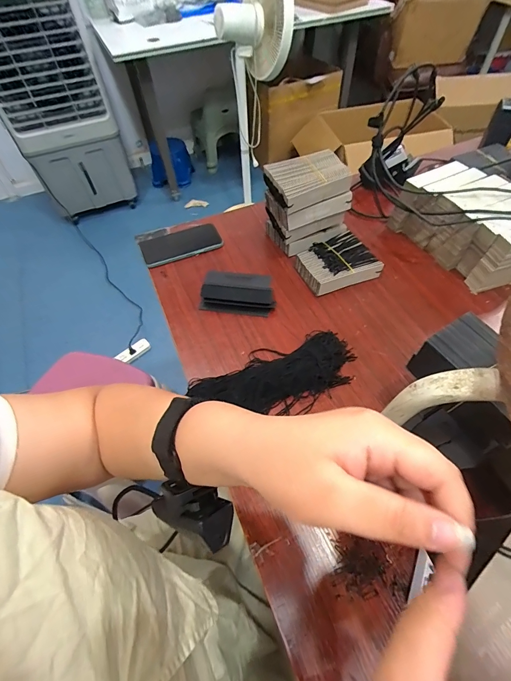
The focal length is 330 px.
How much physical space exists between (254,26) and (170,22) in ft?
2.324

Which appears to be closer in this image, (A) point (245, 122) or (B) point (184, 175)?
(A) point (245, 122)

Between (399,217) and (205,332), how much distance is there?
0.457 m

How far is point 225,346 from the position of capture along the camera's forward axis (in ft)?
1.801

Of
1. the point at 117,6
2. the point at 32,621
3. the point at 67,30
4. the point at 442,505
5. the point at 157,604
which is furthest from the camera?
the point at 117,6

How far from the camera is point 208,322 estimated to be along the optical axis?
583mm

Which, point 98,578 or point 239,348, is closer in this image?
point 98,578

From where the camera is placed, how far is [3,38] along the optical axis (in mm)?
1421

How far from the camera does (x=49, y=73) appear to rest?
1.529 m

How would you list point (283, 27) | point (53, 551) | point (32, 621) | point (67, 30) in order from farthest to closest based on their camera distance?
1. point (67, 30)
2. point (283, 27)
3. point (53, 551)
4. point (32, 621)

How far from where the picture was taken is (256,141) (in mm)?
1553

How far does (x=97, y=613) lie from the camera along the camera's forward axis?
0.203 meters

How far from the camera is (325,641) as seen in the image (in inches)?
13.19

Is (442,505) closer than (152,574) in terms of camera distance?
Yes

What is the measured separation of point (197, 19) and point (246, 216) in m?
1.675

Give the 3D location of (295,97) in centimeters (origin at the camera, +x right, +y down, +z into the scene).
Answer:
(21.7, -132.6, 181.0)

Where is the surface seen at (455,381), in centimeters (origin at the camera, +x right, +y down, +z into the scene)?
(13.1, 2.7, 21.8)

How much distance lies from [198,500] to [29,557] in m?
0.107

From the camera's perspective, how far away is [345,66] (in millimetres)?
1854

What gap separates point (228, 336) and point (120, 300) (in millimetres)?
1586

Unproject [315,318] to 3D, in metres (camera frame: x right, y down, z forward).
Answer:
(0.104, -0.037, 0.574)

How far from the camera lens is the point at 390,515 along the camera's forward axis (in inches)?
5.89

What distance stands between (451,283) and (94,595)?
0.674m
